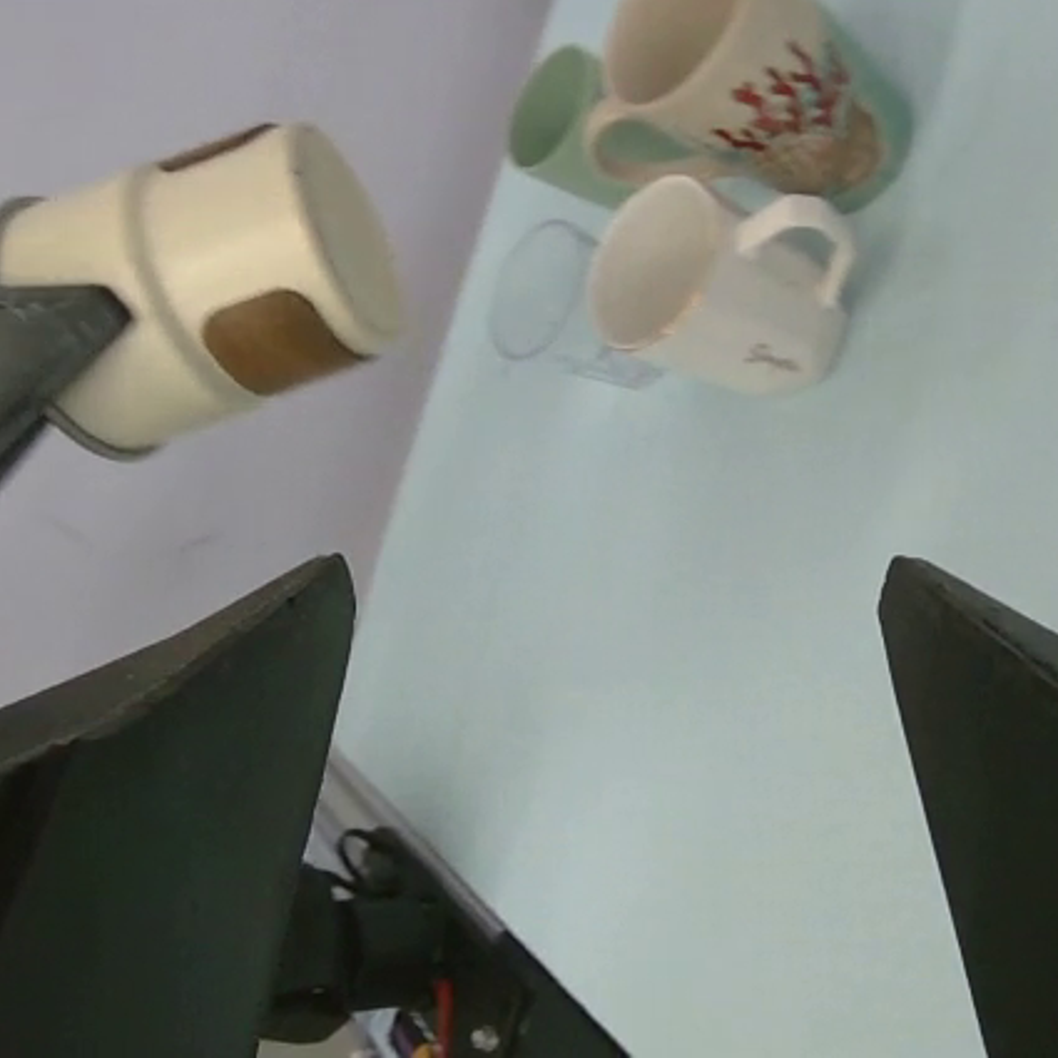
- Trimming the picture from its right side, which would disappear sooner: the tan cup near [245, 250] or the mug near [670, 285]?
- The mug.
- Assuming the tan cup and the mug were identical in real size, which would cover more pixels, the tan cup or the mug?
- The tan cup.
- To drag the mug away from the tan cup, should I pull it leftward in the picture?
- No.
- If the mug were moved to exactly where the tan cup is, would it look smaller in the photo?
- No.
